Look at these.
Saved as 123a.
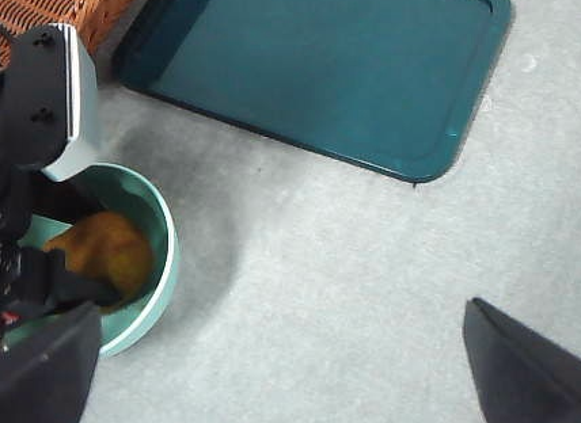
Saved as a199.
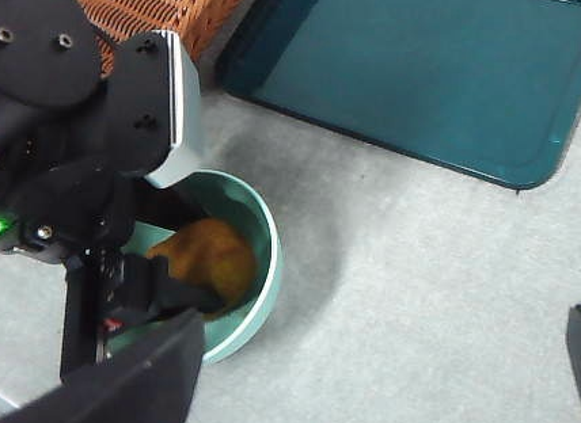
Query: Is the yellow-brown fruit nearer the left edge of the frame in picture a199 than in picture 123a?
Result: no
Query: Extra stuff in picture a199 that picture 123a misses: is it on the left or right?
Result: left
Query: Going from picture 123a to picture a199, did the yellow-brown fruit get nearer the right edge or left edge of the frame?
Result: right edge
